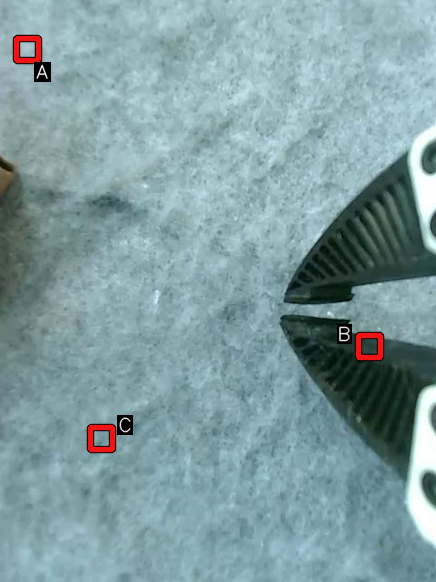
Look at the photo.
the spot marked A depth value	155 mm
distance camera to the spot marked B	93 mm
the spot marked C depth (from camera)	132 mm
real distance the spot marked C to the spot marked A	144 mm
